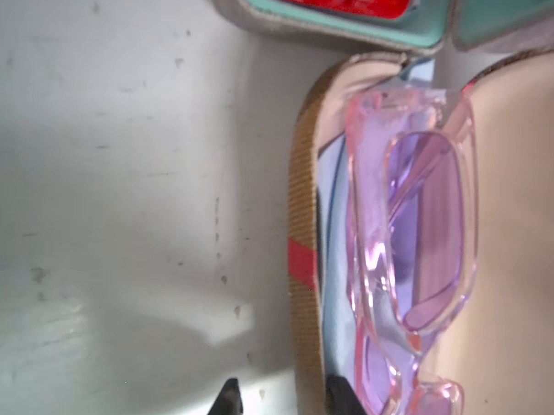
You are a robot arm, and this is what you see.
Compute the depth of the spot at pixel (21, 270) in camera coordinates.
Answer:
About 8.1cm.
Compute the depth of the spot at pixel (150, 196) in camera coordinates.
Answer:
About 8.7cm.
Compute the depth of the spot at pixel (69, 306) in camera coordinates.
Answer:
About 8.6cm.
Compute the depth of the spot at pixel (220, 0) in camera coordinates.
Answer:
About 8.0cm.
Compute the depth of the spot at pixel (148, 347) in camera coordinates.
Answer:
About 9.6cm.
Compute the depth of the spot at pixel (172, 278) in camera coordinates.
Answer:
About 9.4cm.
